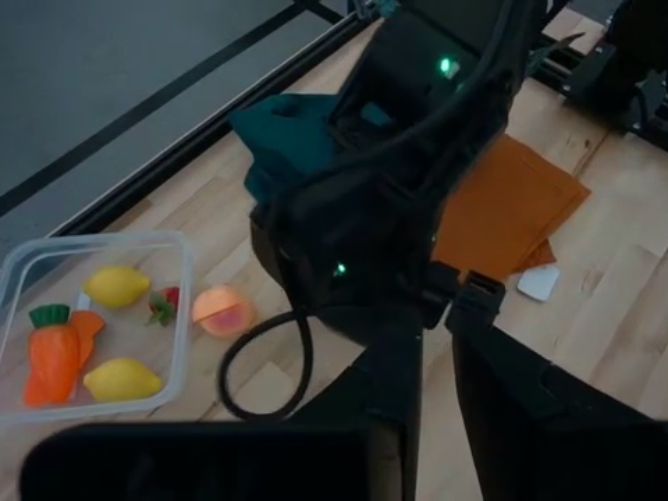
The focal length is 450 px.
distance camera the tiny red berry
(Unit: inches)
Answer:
18.2in
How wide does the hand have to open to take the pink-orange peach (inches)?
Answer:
2.2in
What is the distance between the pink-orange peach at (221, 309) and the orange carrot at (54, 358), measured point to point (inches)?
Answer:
6.1in
